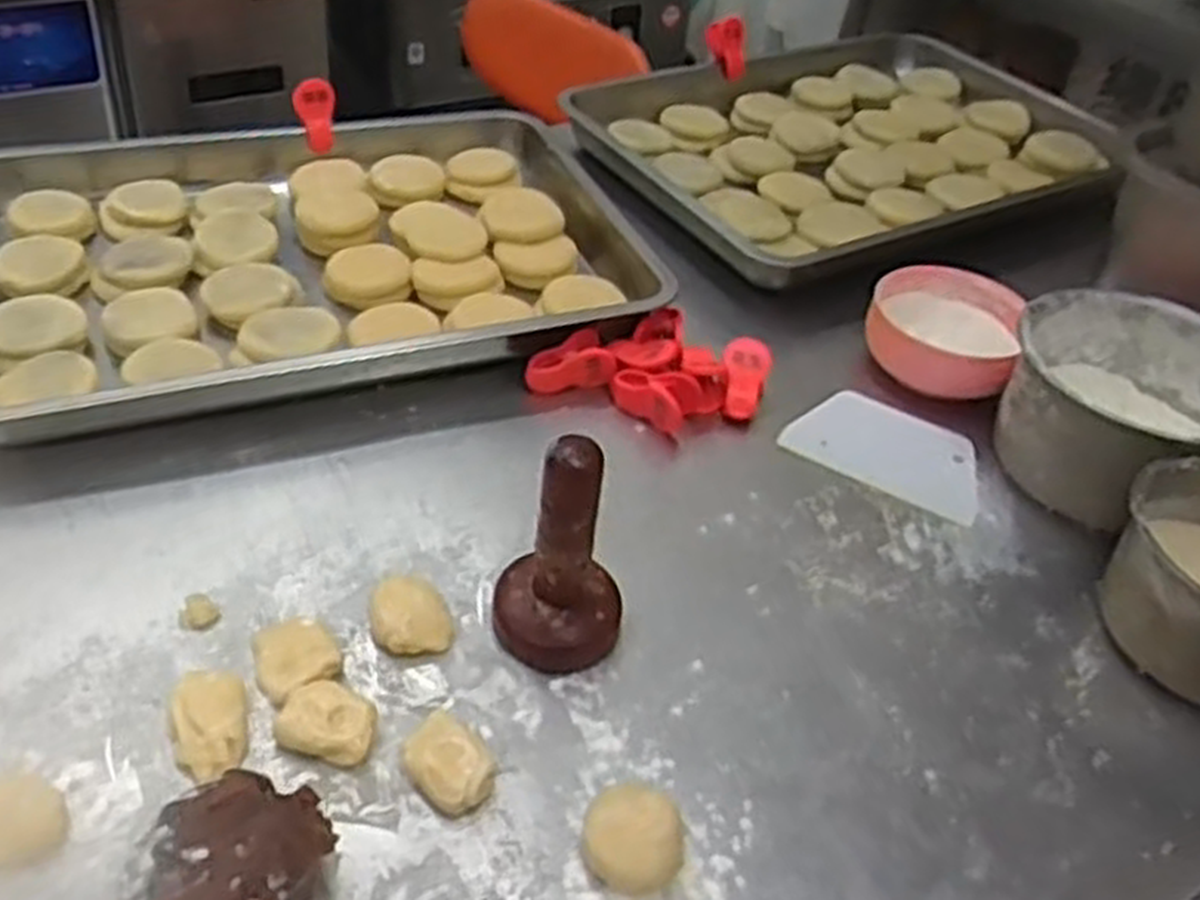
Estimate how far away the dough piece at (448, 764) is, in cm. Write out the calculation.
Edges: (414, 730), (486, 802)
Physical span ≈ 4.8 cm
Apparent span = √((486 − 414)² + (802 − 730)²) = 102 px
Focal length ≈ 1060 px
Depth = focal length × physical span / apparent span = 1060 × 4.8 / 102 = 49.9 cm
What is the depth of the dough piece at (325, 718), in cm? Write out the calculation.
Edges: (273, 724), (377, 724)
Physical span ≈ 5.0 cm
Apparent span = 377 − 273 = 104 px
Depth = focal length × physical span / apparent span = 1060 × 5.0 / 104 = 51.0 cm
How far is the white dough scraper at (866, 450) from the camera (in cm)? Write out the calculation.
Edges: (785, 426), (979, 508)
Physical span ≈ 14.0 cm
Apparent span = √((979 − 785)² + (508 − 426)²) = 211 px
Depth = focal length × physical span / apparent span = 1060 × 14.0 / 211 = 70.3 cm
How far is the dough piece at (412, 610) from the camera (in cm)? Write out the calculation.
Edges: (368, 617), (453, 617)
Physical span ≈ 4.5 cm
Apparent span = 453 − 368 = 85 px
Depth = focal length × physical span / apparent span = 1060 × 4.5 / 85 = 56.1 cm
